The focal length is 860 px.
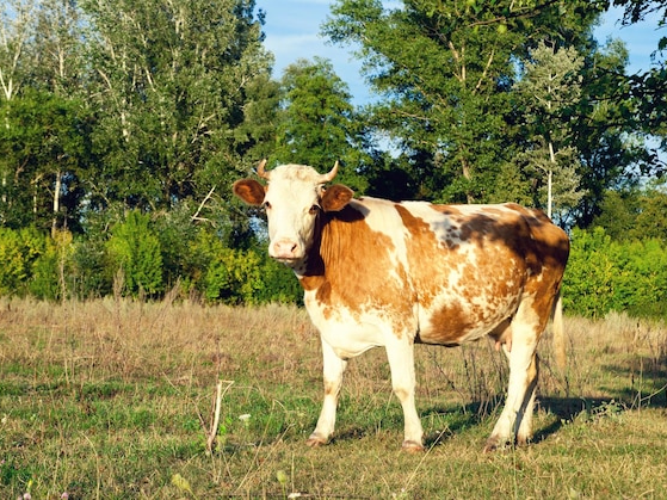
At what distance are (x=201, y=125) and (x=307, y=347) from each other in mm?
30622

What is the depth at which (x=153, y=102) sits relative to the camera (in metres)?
45.8

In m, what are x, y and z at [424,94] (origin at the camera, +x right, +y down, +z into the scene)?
(4.95, -8.47, 46.89)

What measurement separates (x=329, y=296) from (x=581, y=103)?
11.1 ft

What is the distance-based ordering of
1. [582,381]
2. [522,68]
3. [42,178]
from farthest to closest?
[522,68] > [42,178] > [582,381]

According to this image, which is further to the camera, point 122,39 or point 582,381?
point 122,39

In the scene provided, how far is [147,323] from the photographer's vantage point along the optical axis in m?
17.4

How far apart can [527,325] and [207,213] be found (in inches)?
1545

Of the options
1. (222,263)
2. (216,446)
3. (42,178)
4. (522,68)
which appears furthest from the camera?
(522,68)

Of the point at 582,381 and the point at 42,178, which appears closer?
the point at 582,381

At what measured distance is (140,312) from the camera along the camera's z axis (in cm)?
1812

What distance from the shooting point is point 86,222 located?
43763mm

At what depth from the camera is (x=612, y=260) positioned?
114 feet

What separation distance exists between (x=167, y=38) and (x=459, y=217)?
42087 mm

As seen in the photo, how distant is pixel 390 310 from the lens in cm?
781

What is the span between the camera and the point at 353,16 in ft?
162

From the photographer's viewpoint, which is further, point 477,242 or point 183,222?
point 183,222

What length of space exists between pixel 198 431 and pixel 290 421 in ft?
3.33

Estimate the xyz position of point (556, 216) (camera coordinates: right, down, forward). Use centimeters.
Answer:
(1338, -200, 5145)

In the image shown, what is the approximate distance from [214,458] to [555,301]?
4572mm

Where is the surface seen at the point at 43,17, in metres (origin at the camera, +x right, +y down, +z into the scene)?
(-16.67, -13.38, 49.46)

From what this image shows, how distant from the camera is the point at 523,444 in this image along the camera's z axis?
842 centimetres

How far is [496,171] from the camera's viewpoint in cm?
4531
